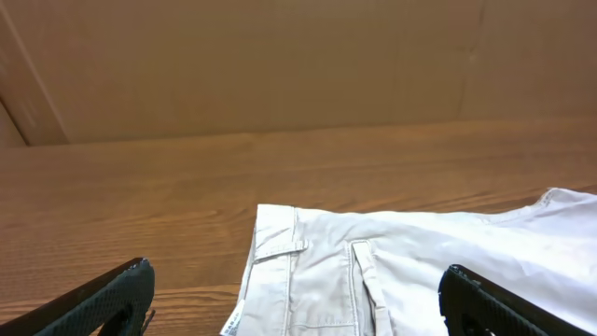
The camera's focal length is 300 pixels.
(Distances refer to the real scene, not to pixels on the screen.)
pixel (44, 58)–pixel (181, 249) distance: 48.2 centimetres
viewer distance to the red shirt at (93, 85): red shirt not found
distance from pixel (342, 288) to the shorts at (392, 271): 4.6 centimetres
